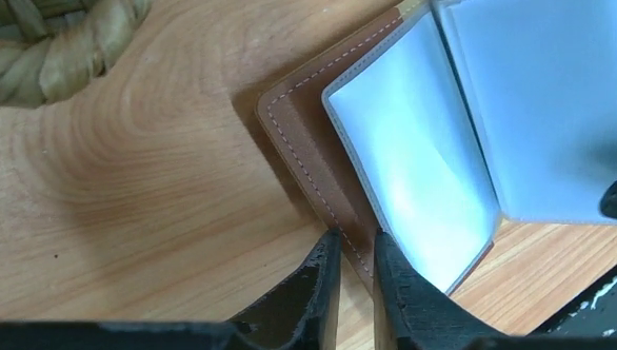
depth reading for pixel (x=429, y=297) (centimeters): 8.9
depth reading for pixel (x=531, y=31) (centimeters): 13.0
depth of pixel (x=437, y=155) (centimeters): 15.2
distance from camera to pixel (x=377, y=82) (centimeters): 13.4
pixel (x=593, y=187) distance from pixel (x=531, y=31) (centimeters): 5.9
measured distance pixel (x=12, y=129) to pixel (x=41, y=234) (centimeters): 2.8
